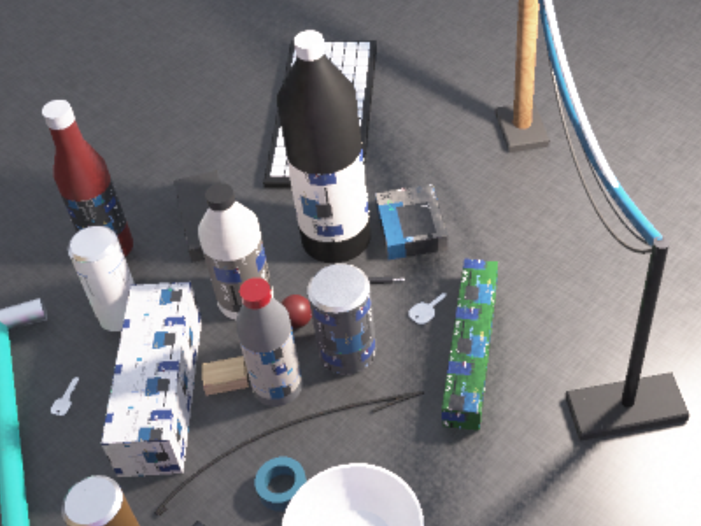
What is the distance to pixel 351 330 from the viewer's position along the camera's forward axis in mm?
1103

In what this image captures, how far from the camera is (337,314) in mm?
1079

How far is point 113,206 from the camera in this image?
1.250 metres

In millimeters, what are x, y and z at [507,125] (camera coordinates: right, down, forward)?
(215, -189, 1388)

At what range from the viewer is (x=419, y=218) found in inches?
50.16

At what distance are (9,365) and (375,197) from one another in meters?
0.471

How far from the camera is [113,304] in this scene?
119.3 cm

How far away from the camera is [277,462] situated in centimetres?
108.4

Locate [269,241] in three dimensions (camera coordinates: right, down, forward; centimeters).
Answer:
(-10.2, -2.8, 130.8)

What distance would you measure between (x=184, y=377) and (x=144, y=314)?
8.6 cm

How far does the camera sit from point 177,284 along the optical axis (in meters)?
1.183

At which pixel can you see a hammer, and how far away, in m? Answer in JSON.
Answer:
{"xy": [4, 407], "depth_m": 1.151}

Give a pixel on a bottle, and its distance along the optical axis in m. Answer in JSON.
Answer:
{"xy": [267, 344], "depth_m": 1.062}

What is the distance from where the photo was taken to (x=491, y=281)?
3.899 ft
